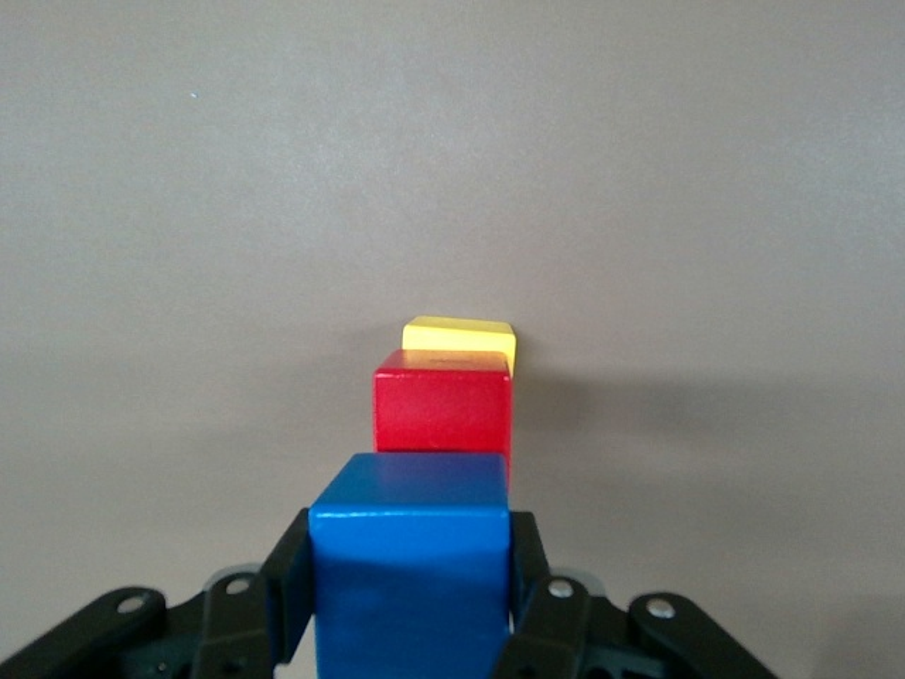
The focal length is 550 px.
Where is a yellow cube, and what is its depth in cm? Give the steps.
Location: (434, 333)
Edges: (407, 324), (514, 350)
Apparent span = sqrt((514 - 407)**2 + (350 - 324)**2) = 110 px
True span ~ 4.8 cm
Distance = focal length * true span / apparent span = 550 * 4.8 / 110 = 24.0 cm
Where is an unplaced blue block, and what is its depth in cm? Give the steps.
Location: (410, 526)
Edges: (314, 565), (506, 565)
Apparent span = 506 - 314 = 192 px
True span ~ 4.7 cm
Distance = focal length * true span / apparent span = 550 * 4.7 / 192 = 13.5 cm
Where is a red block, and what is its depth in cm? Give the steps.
Location: (444, 402)
Edges: (373, 406), (511, 409)
Apparent span = sqrt((511 - 373)**2 + (409 - 406)**2) = 138 px
True span ~ 4.9 cm
Distance = focal length * true span / apparent span = 550 * 4.9 / 138 = 19.5 cm
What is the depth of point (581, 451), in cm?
29.5
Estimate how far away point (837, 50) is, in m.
0.259
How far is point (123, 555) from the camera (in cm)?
32.1
